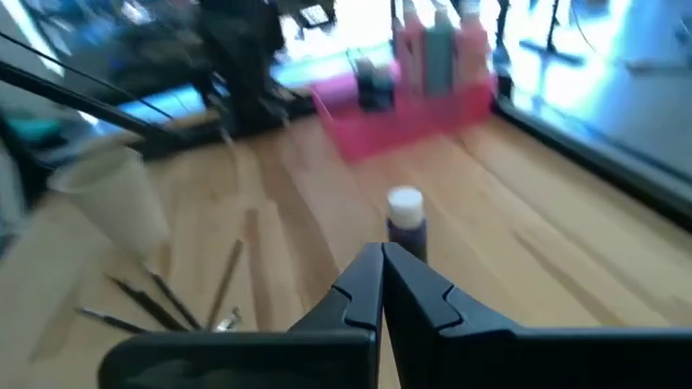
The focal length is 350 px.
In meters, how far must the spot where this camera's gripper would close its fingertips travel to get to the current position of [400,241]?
0.179

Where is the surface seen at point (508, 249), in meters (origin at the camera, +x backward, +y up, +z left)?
(-0.346, -0.054, -0.154)

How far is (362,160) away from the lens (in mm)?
508

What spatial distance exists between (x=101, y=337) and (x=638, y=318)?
0.471m

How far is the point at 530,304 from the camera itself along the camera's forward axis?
11.69 inches

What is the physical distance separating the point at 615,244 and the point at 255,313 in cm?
34.7

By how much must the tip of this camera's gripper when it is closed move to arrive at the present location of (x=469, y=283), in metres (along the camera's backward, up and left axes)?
(-0.213, -0.063, -0.097)

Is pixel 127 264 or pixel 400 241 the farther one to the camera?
pixel 127 264

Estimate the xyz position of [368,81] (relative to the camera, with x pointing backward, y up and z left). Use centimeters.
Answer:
(-56.9, 18.3, -2.5)

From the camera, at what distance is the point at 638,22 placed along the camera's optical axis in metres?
3.069

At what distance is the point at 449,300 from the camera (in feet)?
0.220

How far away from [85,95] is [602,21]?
409.8cm

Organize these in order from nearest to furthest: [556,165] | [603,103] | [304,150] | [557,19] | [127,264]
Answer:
[127,264] → [556,165] → [304,150] → [603,103] → [557,19]

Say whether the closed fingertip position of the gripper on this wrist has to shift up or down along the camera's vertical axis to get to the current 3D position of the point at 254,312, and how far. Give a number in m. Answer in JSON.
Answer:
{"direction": "down", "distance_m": 0.093}

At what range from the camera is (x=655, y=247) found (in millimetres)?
321

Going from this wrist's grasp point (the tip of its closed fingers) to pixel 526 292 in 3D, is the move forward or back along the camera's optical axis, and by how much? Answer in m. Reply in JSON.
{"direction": "forward", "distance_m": 0.197}

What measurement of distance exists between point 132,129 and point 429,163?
18.68 inches

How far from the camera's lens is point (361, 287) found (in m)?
0.073

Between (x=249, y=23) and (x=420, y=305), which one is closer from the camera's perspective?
(x=420, y=305)

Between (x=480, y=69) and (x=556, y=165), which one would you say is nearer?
(x=556, y=165)

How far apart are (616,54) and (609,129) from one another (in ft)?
3.719

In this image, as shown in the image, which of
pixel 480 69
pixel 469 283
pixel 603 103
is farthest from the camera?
pixel 603 103

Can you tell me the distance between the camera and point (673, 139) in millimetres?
1775

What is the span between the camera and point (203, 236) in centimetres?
42.7

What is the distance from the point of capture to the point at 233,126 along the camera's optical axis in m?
0.616

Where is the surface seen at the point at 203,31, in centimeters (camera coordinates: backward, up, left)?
(-29.0, 13.5, 12.4)

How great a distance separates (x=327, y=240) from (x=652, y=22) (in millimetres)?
4023
